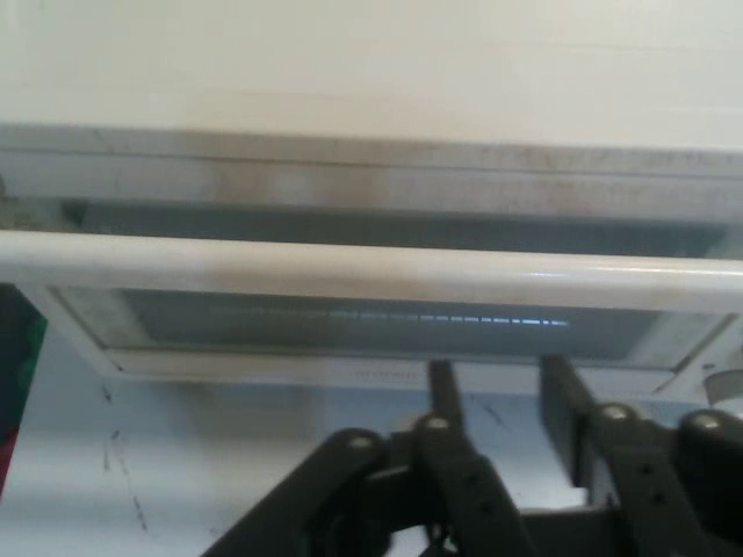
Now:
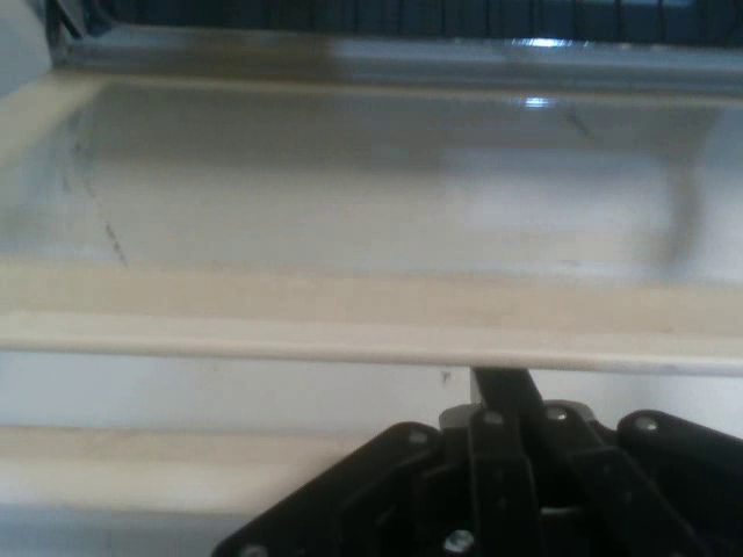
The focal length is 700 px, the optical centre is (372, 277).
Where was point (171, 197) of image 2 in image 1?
[183, 473]
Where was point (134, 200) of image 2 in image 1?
[155, 475]
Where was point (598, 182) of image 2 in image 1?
[503, 461]
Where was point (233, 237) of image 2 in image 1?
[227, 505]
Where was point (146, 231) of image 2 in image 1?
[163, 501]
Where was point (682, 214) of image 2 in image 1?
[566, 488]
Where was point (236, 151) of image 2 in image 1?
[234, 435]
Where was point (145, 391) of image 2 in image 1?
out of view
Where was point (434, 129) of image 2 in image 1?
[382, 417]
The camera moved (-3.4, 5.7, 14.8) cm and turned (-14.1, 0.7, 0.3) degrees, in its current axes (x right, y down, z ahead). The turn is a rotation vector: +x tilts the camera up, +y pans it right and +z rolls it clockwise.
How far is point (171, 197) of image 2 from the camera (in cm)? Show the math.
In image 1: (183, 473)
Lens distortion: small
With the camera's turn undone = (183, 473) rotated by (14.1, -0.7, -0.3) degrees = (181, 297)
Parallax in y = 297 - 197 = 100 px
Pixels from centre = 297 - 277 = 20 px
Depth = (focal length * move down - pixels from centre * move ahead) / parallax = (700 * 5.7 - 20 * 14.8) / 100 = (3990 - 296) / 100 = 3694 / 100 = 36.9 cm
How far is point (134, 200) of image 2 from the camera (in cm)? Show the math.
In image 1: (155, 475)
Lens distortion: small
With the camera's turn undone = (155, 475) rotated by (14.1, -0.7, -0.3) degrees = (154, 299)
Parallax in y = 299 - 200 = 99 px
Pixels from centre = 299 - 277 = 22 px
Depth = (focal length * move down - pixels from centre * move ahead) / parallax = (700 * 5.7 - 22 * 14.8) / 99 = (3990 - 325.6) / 99 = 3664.4 / 99 = 37.0 cm
